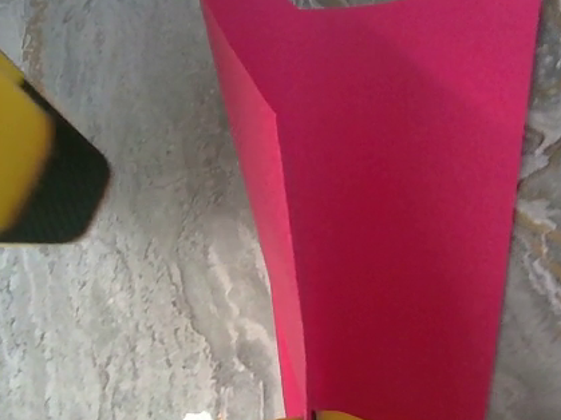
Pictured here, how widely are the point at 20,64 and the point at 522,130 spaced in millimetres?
176

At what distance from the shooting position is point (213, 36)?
0.508 ft

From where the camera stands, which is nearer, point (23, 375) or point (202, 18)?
point (23, 375)

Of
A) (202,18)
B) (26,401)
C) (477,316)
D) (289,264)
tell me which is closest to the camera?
(477,316)

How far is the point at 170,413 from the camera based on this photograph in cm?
11.7

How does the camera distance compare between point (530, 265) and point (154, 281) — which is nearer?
point (530, 265)

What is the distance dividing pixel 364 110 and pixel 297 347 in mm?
56

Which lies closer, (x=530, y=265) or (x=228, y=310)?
(x=530, y=265)

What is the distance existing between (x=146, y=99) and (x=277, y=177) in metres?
0.059

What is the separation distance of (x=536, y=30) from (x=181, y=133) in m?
0.092

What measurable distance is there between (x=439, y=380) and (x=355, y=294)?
0.024m

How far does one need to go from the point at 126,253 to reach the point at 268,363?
0.174ft

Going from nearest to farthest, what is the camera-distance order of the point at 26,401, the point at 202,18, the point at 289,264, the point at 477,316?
1. the point at 477,316
2. the point at 289,264
3. the point at 26,401
4. the point at 202,18

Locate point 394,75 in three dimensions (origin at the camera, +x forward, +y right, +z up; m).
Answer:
(0.121, 0.026, 0.031)

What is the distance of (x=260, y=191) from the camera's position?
12.8cm

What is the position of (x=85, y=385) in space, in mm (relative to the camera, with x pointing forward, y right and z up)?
(131, -49, -45)

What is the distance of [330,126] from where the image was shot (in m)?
0.123

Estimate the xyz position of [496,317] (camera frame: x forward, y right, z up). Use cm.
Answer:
(9.4, 4.0, -2.0)

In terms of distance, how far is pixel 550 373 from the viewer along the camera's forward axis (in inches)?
3.43

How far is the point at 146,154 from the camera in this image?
0.498ft

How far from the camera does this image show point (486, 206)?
4.00 inches

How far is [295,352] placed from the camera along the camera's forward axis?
0.348 ft

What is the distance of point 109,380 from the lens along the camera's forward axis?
0.129 m
